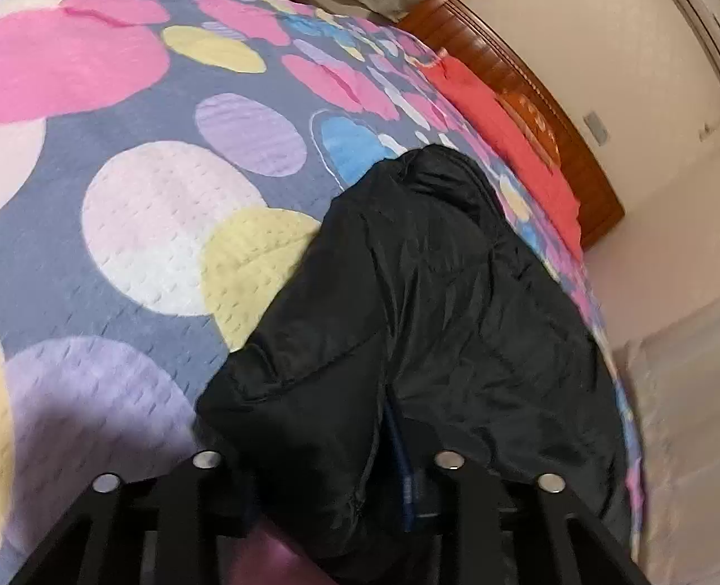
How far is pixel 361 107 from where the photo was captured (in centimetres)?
35.9

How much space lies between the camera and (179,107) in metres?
0.156

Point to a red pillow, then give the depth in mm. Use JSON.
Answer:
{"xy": [513, 135], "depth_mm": 1057}

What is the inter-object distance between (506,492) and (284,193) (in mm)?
170

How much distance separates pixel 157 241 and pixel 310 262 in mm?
67

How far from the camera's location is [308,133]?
0.769ft

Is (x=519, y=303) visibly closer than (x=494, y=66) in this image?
Yes

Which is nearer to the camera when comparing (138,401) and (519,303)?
(138,401)

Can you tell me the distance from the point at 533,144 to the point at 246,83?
1.201 metres

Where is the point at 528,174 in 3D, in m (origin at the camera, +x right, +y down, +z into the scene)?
(0.605, -0.426, 1.072)

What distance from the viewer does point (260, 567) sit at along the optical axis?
8.2 cm

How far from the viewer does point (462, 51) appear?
1232mm

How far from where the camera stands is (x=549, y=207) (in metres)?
1.098

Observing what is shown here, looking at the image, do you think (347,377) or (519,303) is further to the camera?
(519,303)

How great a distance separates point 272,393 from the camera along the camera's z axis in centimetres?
10.3

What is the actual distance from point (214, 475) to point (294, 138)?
212mm

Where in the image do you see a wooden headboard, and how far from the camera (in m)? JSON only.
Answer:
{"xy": [542, 101], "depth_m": 1.265}

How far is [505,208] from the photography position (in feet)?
1.965

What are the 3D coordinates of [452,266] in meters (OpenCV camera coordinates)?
(0.058, -0.017, 0.211)
